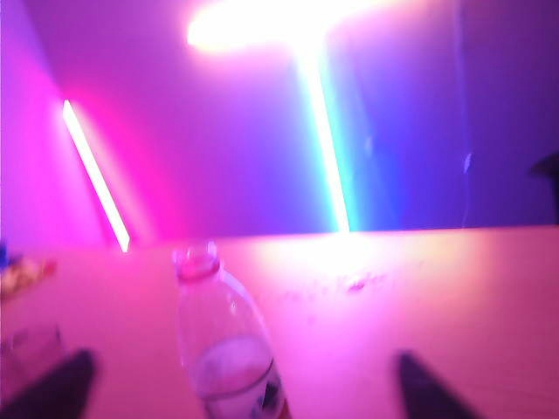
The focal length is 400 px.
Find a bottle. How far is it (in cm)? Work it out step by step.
Position in the image: (224, 348)
Edges: (179, 347), (263, 324)
Size in pixels = √((263 - 179)² + (347 - 324)²) = 87 px
Physical size ≈ 6.5 cm
Distance = focal length · physical size / size in pixels = 400 · 6.5 / 87 = 29.9 cm
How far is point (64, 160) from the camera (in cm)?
231.1
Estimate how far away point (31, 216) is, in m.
2.110
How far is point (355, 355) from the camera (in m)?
0.470
